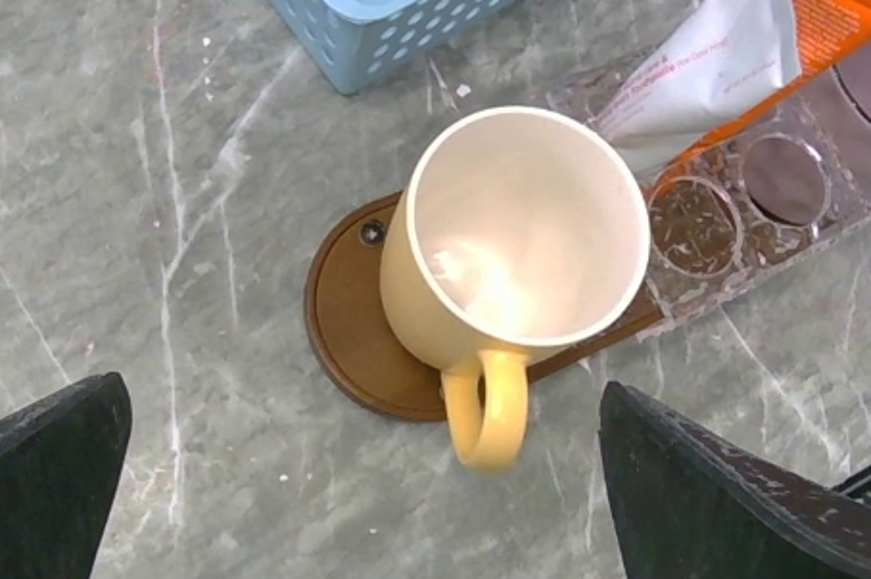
Question: Is it false that the orange toothpaste tube at 841,22 sits right of the photo's centre?
Answer: no

Question: If you edit the photo so the orange toothpaste tube at 841,22 and the yellow mug at 524,229 trade places, would the yellow mug at 524,229 then be on the left or right of the orange toothpaste tube at 841,22?
Answer: right

Question: Which way in the image would the yellow mug at 524,229 need to slide to cover the white tube at 716,39, left or right?
Answer: right

Question: If someone viewed this photo upside down, would the yellow mug at 524,229 look lower than the white tube at 716,39 to them?
Answer: no

Question: If arms enter from the left and right edges of the photo and the nearer arm always does the grasp, should the left arm take the white tube at 716,39?
Answer: no

